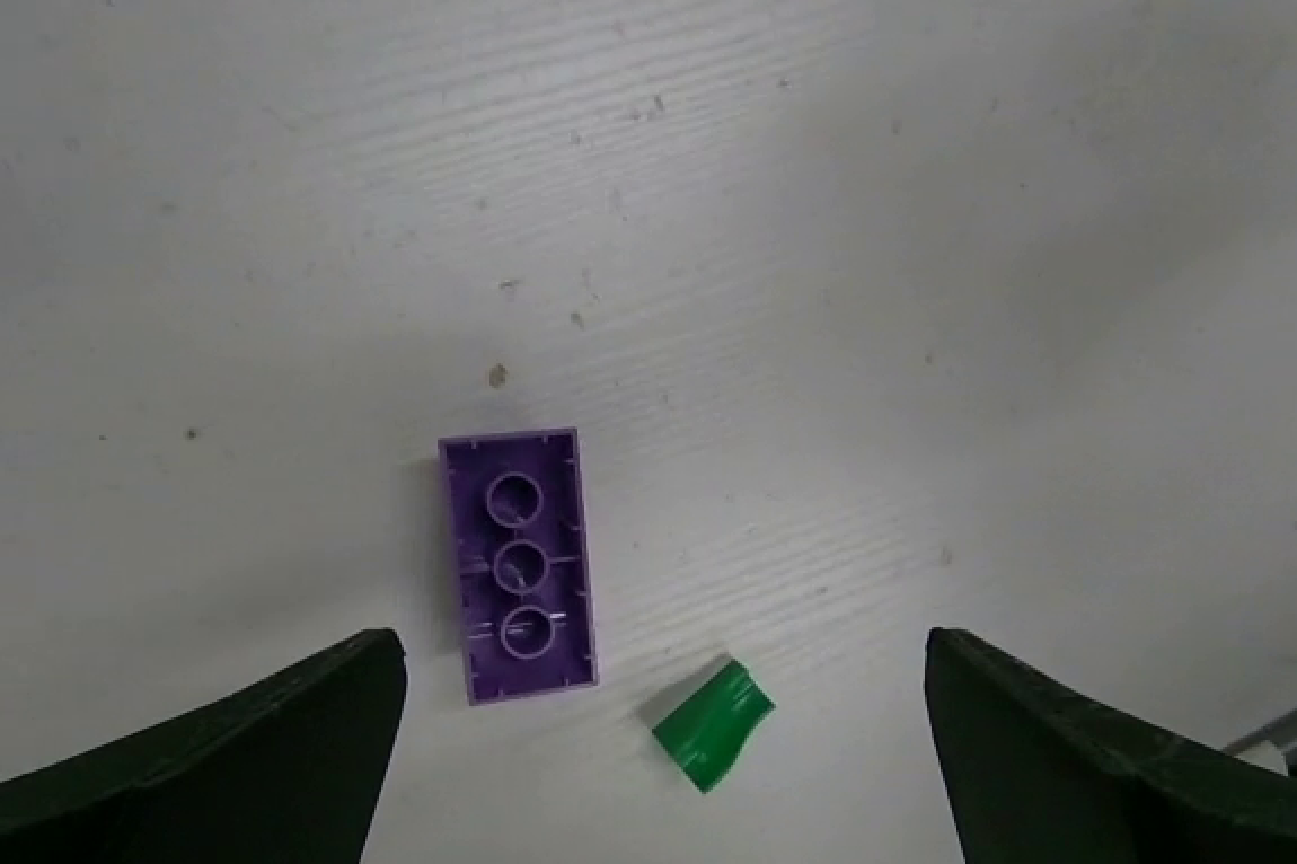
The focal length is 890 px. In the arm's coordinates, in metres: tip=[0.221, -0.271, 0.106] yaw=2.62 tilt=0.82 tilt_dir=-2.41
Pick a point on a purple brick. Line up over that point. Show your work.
Purple brick: at (513, 483)
Going straight down, the gripper lands at: (579, 587)
Gap right in the image ≈ -0.015 m
Gap up in the image ≈ 0.025 m
Image right, in the arm's axes = (cos(yaw), sin(yaw)) = (cos(2.62), sin(2.62)) = (-0.867, 0.498)
Image up, in the arm's axes = (-sin(yaw), cos(yaw)) = (-0.498, -0.867)
Move = gap right × image right + gap up × image up = -0.015 × (-0.867, 0.498) + 0.025 × (-0.498, -0.867) = (0.001, -0.029) m
Target = tip + move = (0.221, -0.271) + (0.001, -0.029) = (0.222, -0.300) m
Distance to move = √(0.001² + (-0.029)²) = 0.029 m
Already lined up (within 0.02 m)? 0.029 ≥ 0.02, so no
